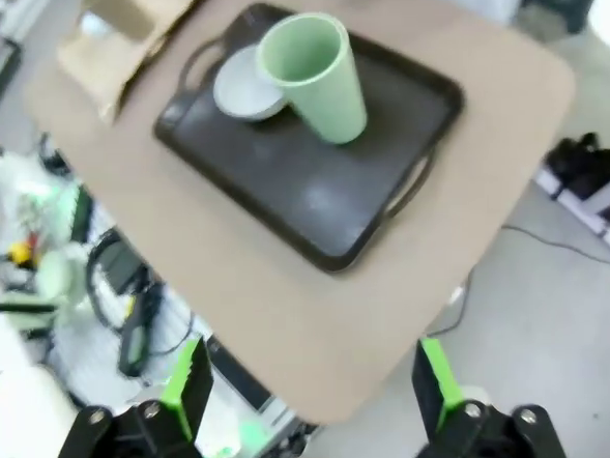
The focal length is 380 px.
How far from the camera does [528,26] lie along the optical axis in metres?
1.263

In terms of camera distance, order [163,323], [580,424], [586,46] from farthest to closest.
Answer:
1. [586,46]
2. [580,424]
3. [163,323]

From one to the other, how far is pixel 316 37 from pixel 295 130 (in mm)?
152

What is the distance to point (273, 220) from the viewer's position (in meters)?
0.476

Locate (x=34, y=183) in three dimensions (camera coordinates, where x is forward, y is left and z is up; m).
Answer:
(0.836, 0.739, 0.130)

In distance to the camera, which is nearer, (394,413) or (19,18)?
(394,413)

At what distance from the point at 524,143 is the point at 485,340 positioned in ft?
3.153

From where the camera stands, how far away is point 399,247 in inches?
16.84

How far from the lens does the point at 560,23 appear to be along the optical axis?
1.215 meters

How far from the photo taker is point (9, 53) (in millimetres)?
2824

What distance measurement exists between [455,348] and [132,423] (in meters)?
1.281

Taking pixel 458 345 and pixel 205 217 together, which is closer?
pixel 205 217

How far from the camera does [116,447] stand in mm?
82

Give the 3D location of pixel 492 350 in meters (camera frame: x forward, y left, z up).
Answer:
(1.135, -0.648, -0.415)

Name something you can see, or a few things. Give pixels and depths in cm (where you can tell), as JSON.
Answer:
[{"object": "dark tray", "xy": [313, 190], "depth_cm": 47.0}, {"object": "green cup", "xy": [313, 76]}]

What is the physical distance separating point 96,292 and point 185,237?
40.3 centimetres

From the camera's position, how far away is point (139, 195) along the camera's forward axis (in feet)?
1.875

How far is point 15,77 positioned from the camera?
2.659 meters
